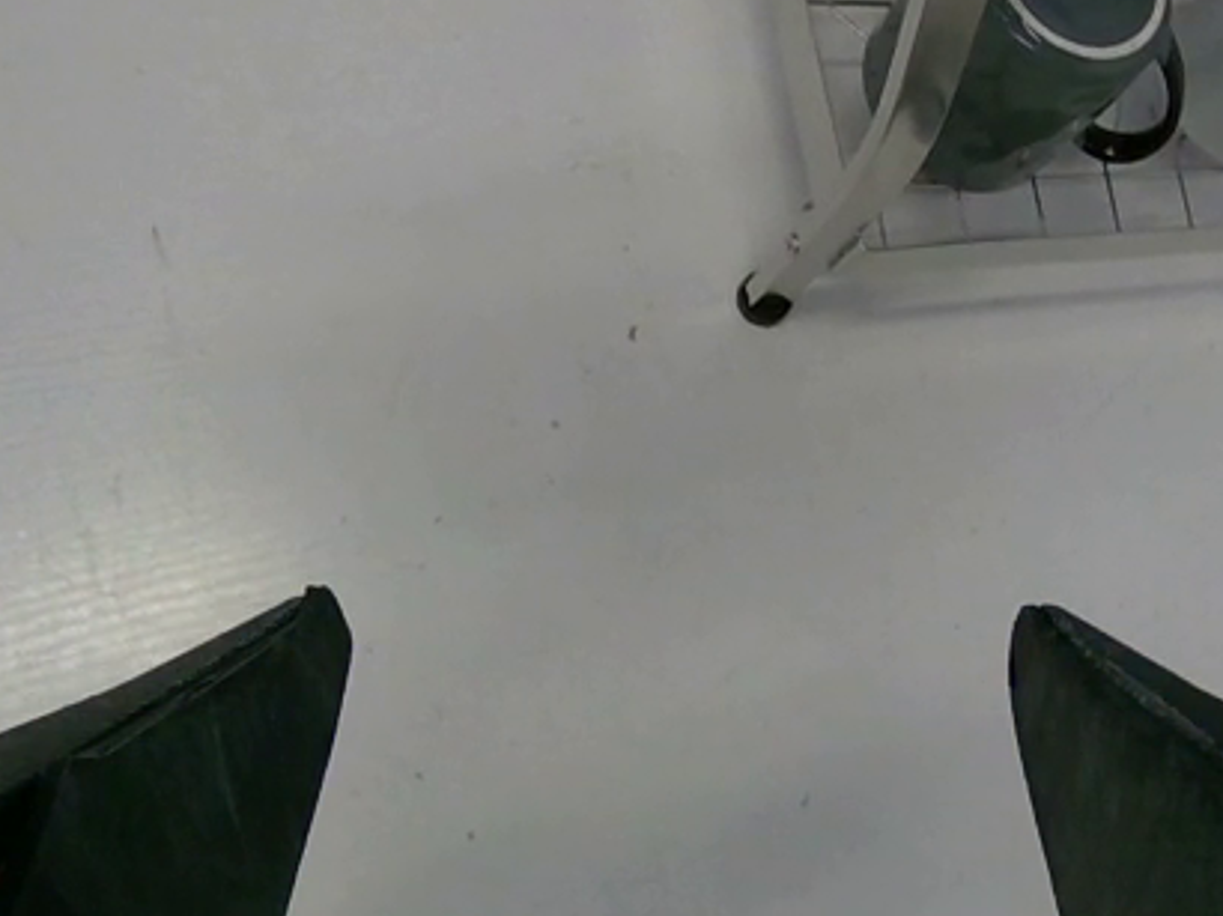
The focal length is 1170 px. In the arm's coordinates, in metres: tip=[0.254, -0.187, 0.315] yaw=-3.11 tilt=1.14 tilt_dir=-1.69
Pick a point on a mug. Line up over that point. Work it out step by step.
Mug: at (1072, 28)
Where the gripper would land: (453, 709)
Error right in the picture ≈ 0.183 m
Error up in the picture ≈ 0.232 m
Picture right, in the arm's axes = (cos(yaw), sin(yaw)) = (cos(-3.11), sin(-3.11)) = (-1.000, -0.032)
Picture up, in the arm's axes = (-sin(yaw), cos(yaw)) = (0.032, -1.000)
Move = error right * picture right + error up * picture up = 0.183 * (-1.000, -0.032) + 0.232 * (0.032, -1.000) = (-0.176, -0.238) m
New position = tip + move = (0.254, -0.187) + (-0.176, -0.238) = (0.078, -0.425) m
Length of the move = sqrt((-0.176)^2 + (-0.238)^2) = 0.296 m
Already lined up (within 0.02 m)? 0.296 >= 0.02, so no
